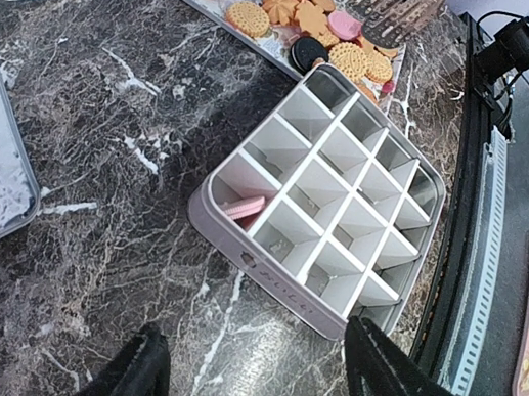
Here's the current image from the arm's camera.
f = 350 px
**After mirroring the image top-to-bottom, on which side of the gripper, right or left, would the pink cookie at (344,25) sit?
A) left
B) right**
B) right

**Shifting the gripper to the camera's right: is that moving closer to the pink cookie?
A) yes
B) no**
A) yes

